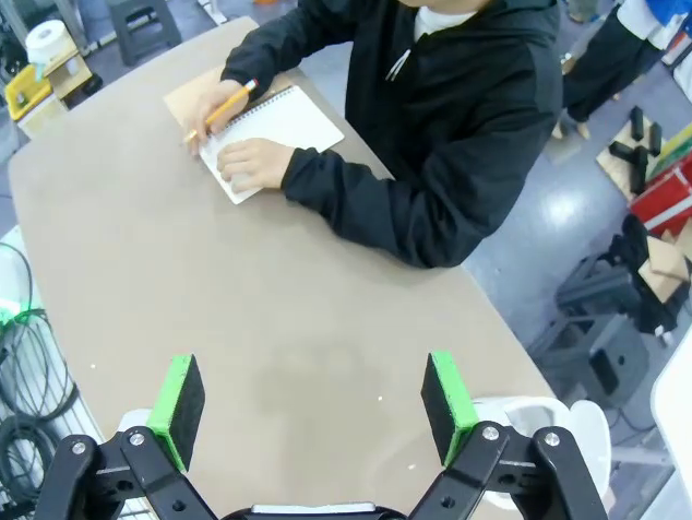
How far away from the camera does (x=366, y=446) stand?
499mm

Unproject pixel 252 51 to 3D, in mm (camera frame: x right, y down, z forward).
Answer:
(-157, -351, 595)

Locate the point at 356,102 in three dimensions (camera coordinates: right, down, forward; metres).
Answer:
(0.018, -0.281, 0.670)

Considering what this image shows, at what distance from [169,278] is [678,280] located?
1545mm

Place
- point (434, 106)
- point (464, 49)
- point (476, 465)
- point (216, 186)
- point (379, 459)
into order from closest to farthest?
point (476, 465) → point (464, 49) → point (379, 459) → point (434, 106) → point (216, 186)

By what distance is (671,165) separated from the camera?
4.825ft

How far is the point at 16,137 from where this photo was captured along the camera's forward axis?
58.97 inches

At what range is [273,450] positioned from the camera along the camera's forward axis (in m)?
0.487

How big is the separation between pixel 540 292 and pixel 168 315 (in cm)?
149.1

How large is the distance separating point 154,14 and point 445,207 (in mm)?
2261

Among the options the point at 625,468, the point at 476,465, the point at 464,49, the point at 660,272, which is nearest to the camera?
the point at 476,465

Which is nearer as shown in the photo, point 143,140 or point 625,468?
point 143,140

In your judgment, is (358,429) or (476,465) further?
(358,429)

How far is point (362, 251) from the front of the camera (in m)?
0.582

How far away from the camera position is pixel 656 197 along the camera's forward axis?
1430mm

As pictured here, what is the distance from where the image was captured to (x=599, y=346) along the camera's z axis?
1.068 metres

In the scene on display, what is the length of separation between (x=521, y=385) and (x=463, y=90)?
1.426 ft

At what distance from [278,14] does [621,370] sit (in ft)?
7.502

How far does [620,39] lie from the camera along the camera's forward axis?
1.112 meters

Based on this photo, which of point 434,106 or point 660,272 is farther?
point 660,272

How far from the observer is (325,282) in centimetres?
56.4

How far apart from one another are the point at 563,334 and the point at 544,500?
160.8 cm

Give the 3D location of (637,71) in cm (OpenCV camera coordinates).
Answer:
(124.6, -81.6, 122.8)
